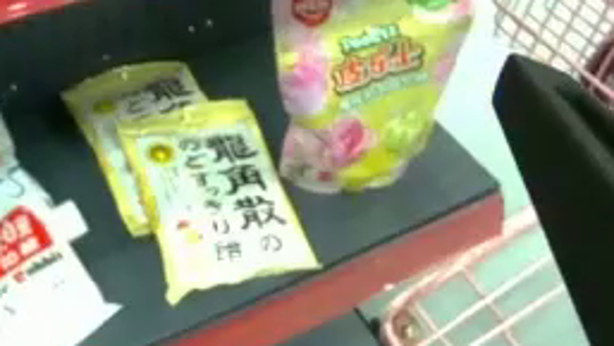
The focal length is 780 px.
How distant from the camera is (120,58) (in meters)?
0.763

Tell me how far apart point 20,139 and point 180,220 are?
189 millimetres

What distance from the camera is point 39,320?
578 millimetres

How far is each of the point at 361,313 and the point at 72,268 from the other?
1.928 feet

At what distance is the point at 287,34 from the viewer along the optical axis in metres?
0.622

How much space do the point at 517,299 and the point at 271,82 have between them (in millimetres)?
649

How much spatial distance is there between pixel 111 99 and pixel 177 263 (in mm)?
196

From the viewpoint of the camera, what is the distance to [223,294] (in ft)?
2.115

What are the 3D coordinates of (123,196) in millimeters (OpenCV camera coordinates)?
(-163, 22, 676)

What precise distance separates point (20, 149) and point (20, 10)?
45.6 cm

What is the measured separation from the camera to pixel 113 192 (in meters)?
0.680

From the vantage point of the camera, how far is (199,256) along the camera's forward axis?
0.639 metres

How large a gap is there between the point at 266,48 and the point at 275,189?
211mm

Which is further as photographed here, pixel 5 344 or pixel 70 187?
pixel 70 187

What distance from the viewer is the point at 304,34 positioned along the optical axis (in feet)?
2.055

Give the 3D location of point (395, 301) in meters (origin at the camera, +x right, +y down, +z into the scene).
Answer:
(0.115, 0.178, 1.147)

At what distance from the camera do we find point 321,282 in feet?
2.238

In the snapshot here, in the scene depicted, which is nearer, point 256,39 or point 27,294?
point 27,294

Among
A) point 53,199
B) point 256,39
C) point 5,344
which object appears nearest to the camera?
point 5,344

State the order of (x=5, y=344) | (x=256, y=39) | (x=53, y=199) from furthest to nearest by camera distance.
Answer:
(x=256, y=39), (x=53, y=199), (x=5, y=344)

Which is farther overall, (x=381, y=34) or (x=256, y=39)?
(x=256, y=39)

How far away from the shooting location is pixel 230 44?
0.837 m

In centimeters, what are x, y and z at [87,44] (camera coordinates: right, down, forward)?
(-21.2, -12.4, 72.5)
